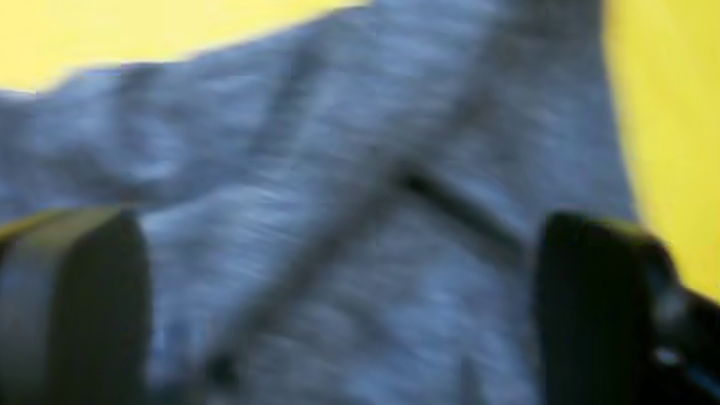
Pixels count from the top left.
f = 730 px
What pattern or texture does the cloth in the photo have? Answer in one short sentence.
It has a mottled, heathered grey-blue look with creases.
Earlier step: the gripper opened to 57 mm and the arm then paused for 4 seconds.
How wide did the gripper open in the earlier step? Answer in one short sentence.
The gripper opened to 57 mm.
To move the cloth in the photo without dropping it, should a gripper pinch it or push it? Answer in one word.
Pinch
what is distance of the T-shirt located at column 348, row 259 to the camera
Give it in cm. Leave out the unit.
18.3
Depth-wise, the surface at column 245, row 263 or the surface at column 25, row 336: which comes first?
surface at column 25, row 336
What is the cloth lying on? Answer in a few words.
On a yellow surface
